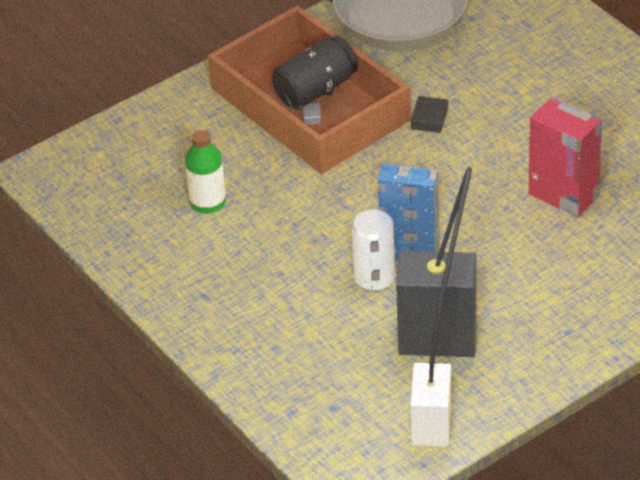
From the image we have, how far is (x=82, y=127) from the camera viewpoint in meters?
4.296

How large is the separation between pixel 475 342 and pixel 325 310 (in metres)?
0.248

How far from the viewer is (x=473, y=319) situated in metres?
3.807

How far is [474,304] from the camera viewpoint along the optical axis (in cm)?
378.4

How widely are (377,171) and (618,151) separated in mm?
406

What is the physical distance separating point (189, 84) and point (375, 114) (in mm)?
369

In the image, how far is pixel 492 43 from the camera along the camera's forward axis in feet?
14.463

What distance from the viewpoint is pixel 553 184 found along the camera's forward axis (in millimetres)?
4069

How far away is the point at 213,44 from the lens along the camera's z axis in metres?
5.697

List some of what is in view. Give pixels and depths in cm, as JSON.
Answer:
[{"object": "can", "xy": [373, 249], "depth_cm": 391.4}, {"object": "jar", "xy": [314, 72], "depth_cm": 418.3}]

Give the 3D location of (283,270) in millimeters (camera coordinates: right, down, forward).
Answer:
(-59, 49, 4024)

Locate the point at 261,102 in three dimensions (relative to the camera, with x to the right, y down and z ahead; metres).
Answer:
(-0.099, -0.233, 4.229)

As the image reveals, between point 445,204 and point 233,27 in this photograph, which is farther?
point 233,27

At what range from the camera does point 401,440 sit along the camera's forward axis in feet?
12.313

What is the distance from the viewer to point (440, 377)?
371.5 cm

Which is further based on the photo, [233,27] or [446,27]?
[233,27]

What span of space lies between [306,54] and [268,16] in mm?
1576
